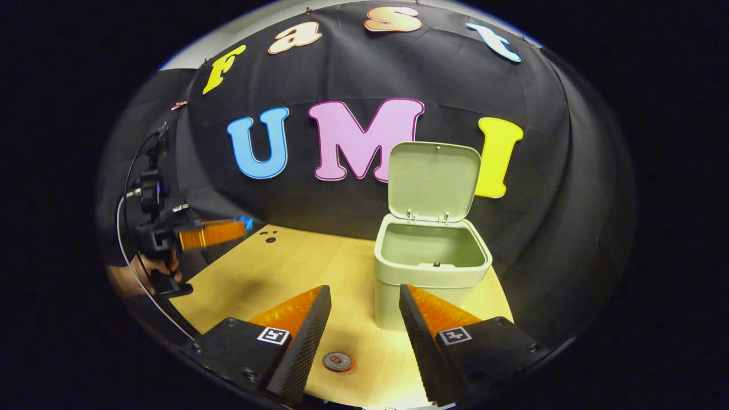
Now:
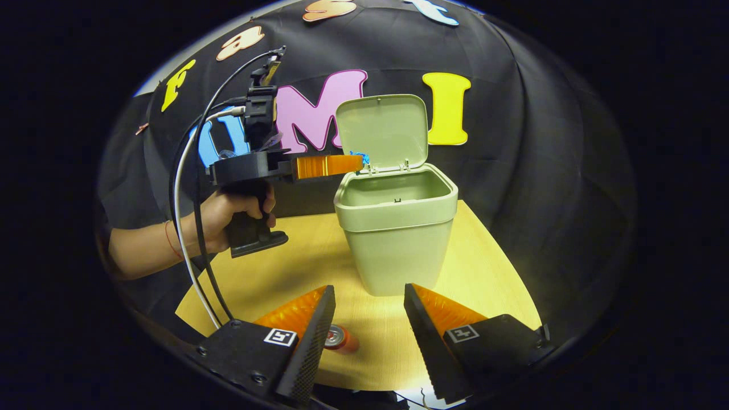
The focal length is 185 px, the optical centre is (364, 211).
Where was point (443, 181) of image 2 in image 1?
[479, 245]
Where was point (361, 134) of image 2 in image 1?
[411, 179]
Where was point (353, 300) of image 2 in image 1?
[361, 330]
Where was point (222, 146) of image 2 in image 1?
[259, 149]
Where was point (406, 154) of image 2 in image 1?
[448, 208]
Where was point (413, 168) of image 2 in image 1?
[451, 223]
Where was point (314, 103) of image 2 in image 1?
[364, 128]
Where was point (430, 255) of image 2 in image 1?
hidden
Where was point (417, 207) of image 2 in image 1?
[452, 274]
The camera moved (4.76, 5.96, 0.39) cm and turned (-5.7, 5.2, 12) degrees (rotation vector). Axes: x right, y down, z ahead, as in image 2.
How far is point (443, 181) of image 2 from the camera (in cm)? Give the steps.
In image 1: (479, 245)
Lens distortion: too large to triangulate
Depth by eye ≈ 30.1 cm
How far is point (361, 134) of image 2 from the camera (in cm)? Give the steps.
In image 1: (411, 179)
Lens distortion: too large to triangulate
Depth by eye ≈ 35.5 cm
